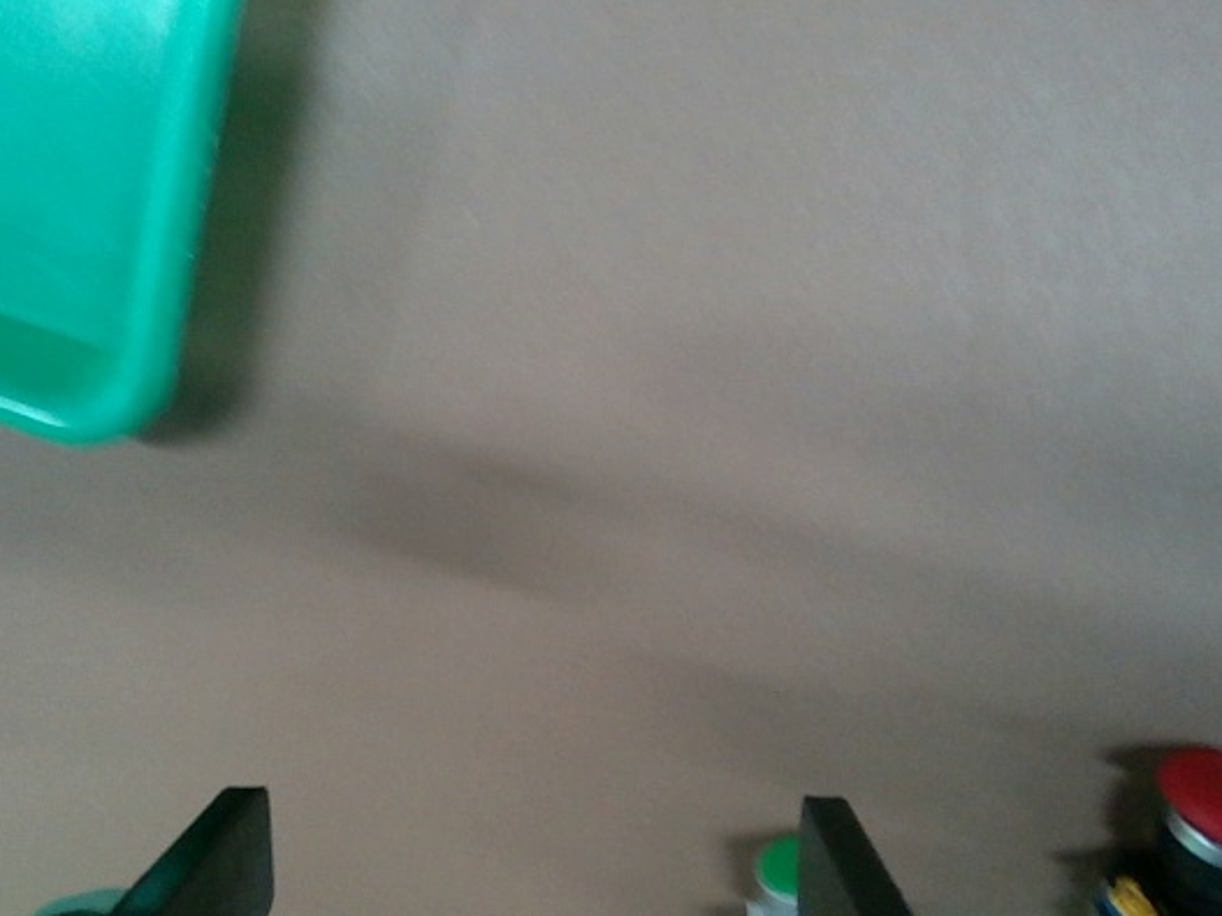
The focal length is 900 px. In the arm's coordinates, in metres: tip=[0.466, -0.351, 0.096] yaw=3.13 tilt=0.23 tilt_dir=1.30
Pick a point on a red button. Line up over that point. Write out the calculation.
Red button: pixel (1218, 831)
Where the gripper would land: (578, 614)
Error right in the picture: about 0.179 m
Error up in the picture: about -0.055 m
Picture right, in the arm's axes = (cos(yaw), sin(yaw)) = (cos(3.13), sin(3.13)) = (-1.000, 0.012)
Picture up, in the arm's axes = (-sin(yaw), cos(yaw)) = (-0.012, -1.000)
Move = error right * picture right + error up * picture up = 0.179 * (-1.000, 0.012) + (-0.055) * (-0.012, -1.000) = (-0.178, 0.057) m
New position = tip + move = (0.466, -0.351) + (-0.178, 0.057) = (0.288, -0.294) m
Length of the move = sqrt((-0.178)^2 + 0.057^2) = 0.187 m
Lined up before moving (within 0.02 m)? 0.187 >= 0.02, so no
